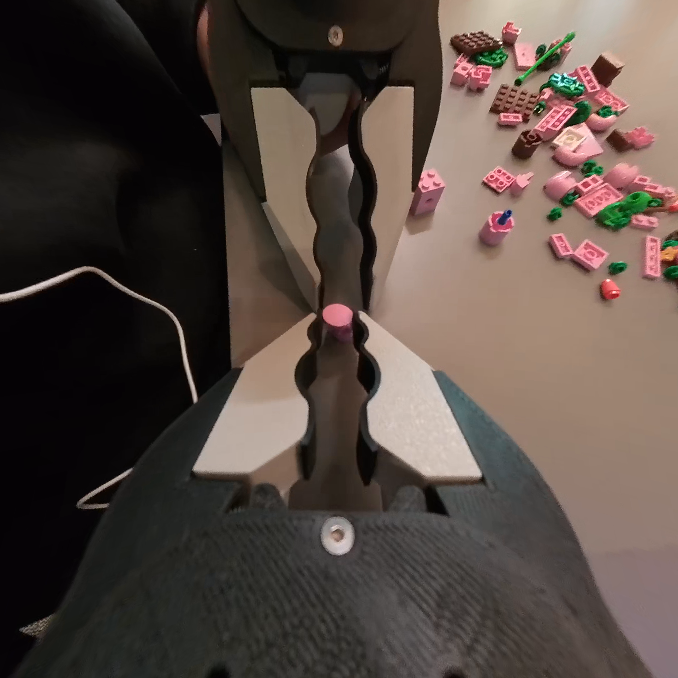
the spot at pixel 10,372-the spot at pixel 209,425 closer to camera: the spot at pixel 209,425
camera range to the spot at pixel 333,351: 16.2 centimeters
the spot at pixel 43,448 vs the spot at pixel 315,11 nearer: the spot at pixel 315,11
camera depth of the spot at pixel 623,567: 12.9 centimeters
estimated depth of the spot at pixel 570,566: 5.0 centimeters
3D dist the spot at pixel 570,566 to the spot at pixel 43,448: 19.0 centimeters
